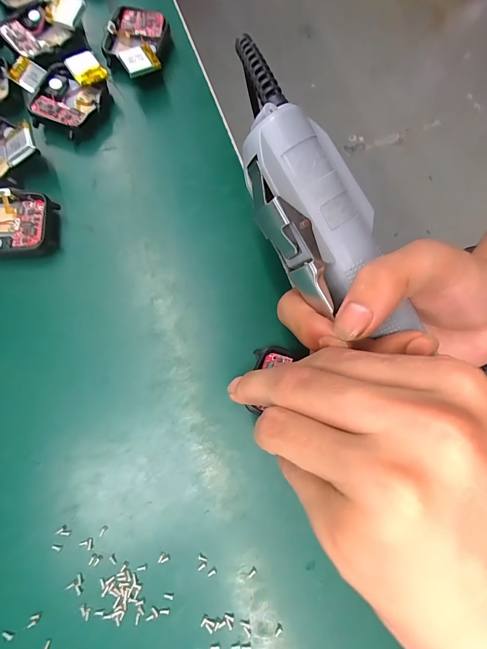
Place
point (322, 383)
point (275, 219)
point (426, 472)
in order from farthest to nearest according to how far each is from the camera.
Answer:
point (275, 219) > point (322, 383) > point (426, 472)

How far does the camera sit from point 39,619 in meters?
0.141

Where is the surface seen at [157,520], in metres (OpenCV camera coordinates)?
(-0.044, 0.100, 0.160)

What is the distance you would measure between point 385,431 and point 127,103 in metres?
0.248

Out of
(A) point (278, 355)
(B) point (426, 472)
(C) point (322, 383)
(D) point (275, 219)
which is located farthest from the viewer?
(A) point (278, 355)

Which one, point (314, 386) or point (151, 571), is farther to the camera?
point (151, 571)

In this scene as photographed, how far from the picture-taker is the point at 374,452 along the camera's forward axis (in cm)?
8.7

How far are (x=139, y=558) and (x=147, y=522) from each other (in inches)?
0.58

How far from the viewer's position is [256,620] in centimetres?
14.7

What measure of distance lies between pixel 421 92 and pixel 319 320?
1.587 meters

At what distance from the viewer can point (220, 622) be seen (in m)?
0.145

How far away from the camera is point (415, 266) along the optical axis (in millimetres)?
127

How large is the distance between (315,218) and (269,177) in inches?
1.03

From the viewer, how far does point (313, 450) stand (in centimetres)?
9.8

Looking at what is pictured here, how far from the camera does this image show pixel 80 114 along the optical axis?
19.4cm

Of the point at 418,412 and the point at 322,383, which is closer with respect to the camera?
the point at 418,412

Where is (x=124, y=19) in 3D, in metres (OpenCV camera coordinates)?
(-0.080, -0.206, 0.212)

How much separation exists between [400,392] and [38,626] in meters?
0.186

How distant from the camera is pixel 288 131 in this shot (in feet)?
0.432

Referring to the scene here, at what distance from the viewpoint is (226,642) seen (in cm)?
14.4

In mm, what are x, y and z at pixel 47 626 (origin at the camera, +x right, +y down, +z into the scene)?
(-88, 135, 141)

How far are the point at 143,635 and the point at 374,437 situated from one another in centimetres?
14.5

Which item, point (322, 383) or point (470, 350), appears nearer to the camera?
point (322, 383)
